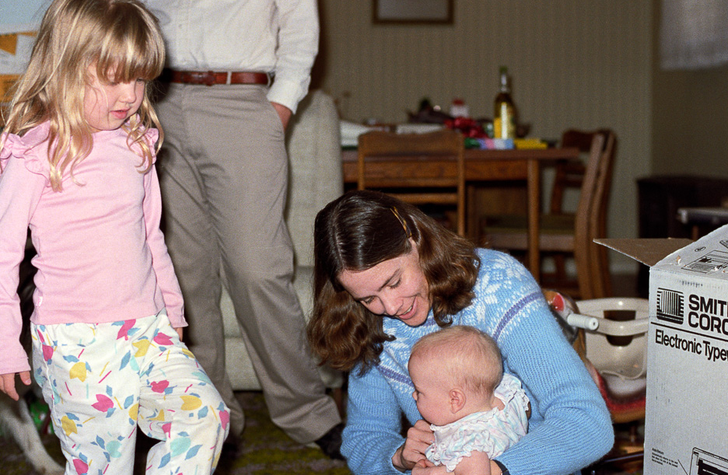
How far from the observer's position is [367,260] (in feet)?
3.85

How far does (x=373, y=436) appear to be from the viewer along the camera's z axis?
52.5 inches

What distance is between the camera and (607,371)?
1.80 meters

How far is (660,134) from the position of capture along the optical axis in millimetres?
5269

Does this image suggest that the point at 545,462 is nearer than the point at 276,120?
Yes

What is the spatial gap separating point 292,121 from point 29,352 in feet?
3.55

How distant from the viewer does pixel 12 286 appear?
1235 mm

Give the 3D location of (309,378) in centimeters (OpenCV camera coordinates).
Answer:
(-14, 36, 201)

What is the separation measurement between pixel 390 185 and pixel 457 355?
180cm

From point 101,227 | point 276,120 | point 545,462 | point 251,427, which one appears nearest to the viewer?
point 545,462

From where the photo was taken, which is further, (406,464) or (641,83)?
(641,83)

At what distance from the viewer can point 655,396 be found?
4.11 feet

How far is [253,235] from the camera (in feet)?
6.18

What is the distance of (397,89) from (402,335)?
4.19 metres

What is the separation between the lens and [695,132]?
15.7ft

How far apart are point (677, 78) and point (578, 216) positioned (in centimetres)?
212

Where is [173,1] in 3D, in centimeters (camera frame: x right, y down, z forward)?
(-46, -57, 189)

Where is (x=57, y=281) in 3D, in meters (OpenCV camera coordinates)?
(-0.50, 0.07, 1.27)

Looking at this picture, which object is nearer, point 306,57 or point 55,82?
point 55,82

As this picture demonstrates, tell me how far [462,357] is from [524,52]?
4.53 meters

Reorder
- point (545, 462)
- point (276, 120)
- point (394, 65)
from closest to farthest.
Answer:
point (545, 462) < point (276, 120) < point (394, 65)

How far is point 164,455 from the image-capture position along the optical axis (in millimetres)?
1215

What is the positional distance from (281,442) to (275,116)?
2.99 ft
